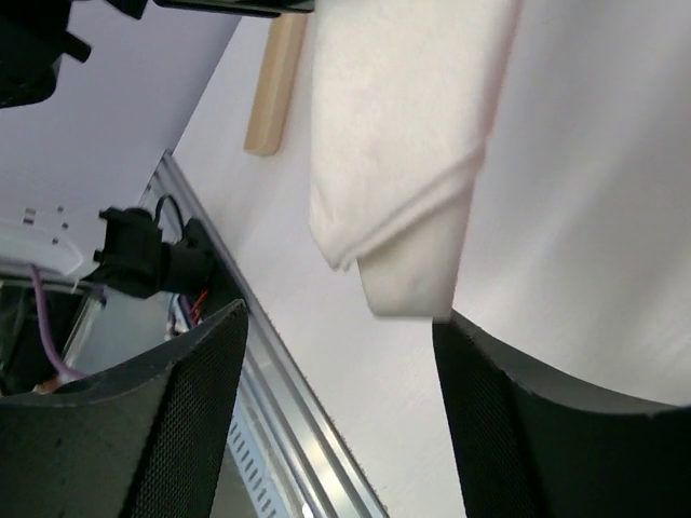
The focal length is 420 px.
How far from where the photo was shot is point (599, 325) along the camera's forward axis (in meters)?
0.246

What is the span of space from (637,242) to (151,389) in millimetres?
264

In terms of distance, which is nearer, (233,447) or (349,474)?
(349,474)

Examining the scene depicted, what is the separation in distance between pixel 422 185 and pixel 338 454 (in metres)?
0.321

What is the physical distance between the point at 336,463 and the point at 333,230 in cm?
30.5

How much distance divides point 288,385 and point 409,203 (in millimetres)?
354

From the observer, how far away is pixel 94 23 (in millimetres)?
597

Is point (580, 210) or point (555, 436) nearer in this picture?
point (555, 436)

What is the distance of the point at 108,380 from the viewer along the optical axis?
0.078 metres

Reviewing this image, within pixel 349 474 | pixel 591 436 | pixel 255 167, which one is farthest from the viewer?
pixel 255 167

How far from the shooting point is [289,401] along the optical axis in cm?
40.7

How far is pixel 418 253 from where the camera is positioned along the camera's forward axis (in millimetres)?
100

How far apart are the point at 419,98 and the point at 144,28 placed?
0.706 metres

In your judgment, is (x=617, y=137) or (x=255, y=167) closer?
(x=617, y=137)

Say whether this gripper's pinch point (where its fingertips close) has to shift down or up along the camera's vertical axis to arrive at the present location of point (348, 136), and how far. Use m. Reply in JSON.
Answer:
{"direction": "up", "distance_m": 0.047}

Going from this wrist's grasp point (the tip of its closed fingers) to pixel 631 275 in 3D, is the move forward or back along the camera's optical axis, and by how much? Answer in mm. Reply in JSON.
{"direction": "forward", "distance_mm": 91}

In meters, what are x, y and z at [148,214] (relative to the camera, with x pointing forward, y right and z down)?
(0.496, -0.234, -0.052)

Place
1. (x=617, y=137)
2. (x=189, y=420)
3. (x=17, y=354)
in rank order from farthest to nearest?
(x=17, y=354)
(x=617, y=137)
(x=189, y=420)

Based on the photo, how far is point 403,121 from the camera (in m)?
0.091

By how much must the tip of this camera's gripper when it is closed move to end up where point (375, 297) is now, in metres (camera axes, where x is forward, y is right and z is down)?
(-0.039, 0.010, -0.008)

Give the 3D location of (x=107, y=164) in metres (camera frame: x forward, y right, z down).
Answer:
(0.716, -0.409, -0.160)

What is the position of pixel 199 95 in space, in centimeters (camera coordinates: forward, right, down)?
(72.9, -25.7, -28.3)

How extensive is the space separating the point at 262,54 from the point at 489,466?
60.9 centimetres

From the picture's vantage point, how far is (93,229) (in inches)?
16.76

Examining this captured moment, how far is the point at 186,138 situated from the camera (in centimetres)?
70.2

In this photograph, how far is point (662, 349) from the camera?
8.81 inches

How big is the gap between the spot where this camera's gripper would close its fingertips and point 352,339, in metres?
0.228
